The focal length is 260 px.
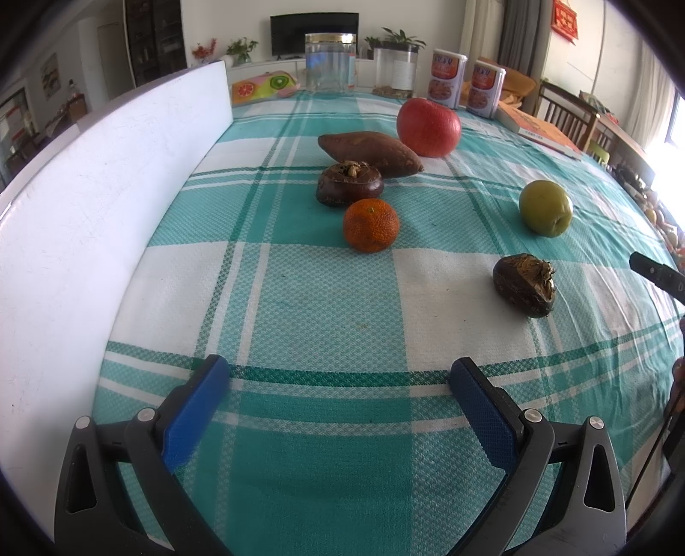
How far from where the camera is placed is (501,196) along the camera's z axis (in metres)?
0.203

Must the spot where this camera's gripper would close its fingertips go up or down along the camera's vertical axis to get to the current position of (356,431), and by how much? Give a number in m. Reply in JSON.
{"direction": "down", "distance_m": 0.025}

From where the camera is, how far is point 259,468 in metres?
0.084

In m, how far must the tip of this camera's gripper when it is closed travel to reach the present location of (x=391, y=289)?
0.043

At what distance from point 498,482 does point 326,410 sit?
0.087 meters

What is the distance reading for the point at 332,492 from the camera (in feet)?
0.259

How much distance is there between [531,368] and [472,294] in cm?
5.5

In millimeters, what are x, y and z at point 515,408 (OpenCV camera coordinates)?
(58, 41, 66)

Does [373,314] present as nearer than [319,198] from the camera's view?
Yes

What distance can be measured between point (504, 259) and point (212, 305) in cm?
16.7

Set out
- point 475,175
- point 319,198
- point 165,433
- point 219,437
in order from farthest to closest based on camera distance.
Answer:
1. point 475,175
2. point 319,198
3. point 219,437
4. point 165,433

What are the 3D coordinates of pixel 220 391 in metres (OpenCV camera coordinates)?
(-0.050, 0.045, 0.096)

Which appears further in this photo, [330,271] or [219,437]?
[330,271]

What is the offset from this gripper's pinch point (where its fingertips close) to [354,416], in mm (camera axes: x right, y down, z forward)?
(7, 20, -31)

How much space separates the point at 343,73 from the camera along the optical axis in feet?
1.174

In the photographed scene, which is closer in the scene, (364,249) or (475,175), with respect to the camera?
(364,249)

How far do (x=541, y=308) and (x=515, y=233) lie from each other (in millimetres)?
87

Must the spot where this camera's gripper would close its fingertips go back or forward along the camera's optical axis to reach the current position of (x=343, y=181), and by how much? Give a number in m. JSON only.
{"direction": "forward", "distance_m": 0.028}

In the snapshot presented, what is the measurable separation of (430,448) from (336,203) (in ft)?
0.488

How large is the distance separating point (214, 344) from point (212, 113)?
0.272 metres

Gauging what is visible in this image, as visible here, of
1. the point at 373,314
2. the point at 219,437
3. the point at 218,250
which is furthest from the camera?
the point at 218,250

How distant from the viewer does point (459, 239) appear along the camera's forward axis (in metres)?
0.164

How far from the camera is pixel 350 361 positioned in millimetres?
115

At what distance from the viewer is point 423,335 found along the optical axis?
122 mm

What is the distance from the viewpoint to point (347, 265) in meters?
0.147

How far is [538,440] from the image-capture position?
4.9 centimetres

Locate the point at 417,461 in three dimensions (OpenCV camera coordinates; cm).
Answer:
(3.2, 7.2, 8.6)
